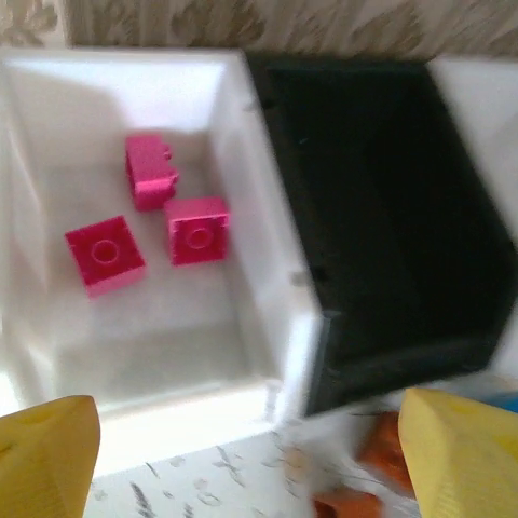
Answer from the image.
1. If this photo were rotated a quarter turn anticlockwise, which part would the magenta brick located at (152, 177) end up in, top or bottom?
bottom
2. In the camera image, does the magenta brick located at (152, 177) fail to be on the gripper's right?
yes
